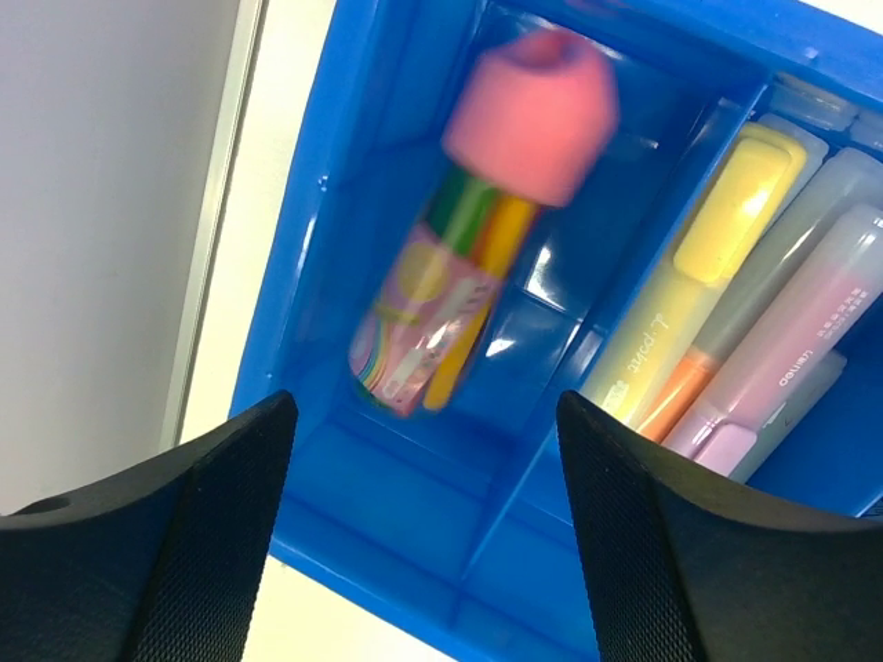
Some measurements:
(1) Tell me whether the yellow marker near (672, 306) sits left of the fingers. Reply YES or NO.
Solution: NO
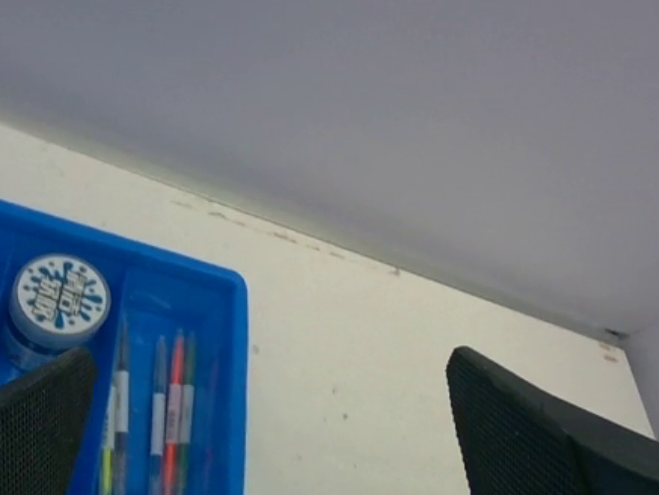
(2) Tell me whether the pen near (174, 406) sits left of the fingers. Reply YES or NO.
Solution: YES
